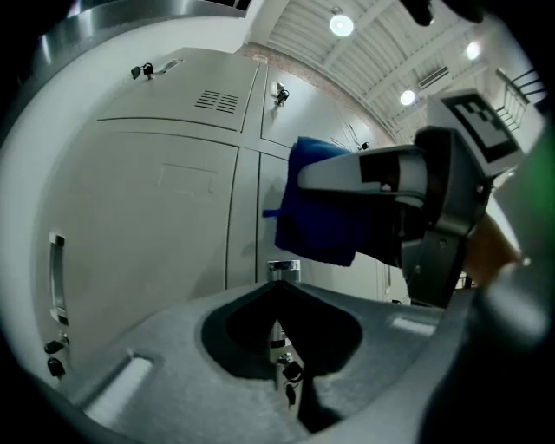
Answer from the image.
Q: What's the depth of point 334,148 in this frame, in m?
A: I'd say 0.119 m.
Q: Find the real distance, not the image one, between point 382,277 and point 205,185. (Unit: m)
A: Best guess: 0.379 m.
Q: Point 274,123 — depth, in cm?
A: Roughly 20.8 cm.
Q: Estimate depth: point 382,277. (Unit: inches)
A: Approximately 9.4 in.
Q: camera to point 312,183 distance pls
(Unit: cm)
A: The camera is 10.5 cm from point 312,183.
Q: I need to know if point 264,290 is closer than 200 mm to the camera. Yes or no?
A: yes
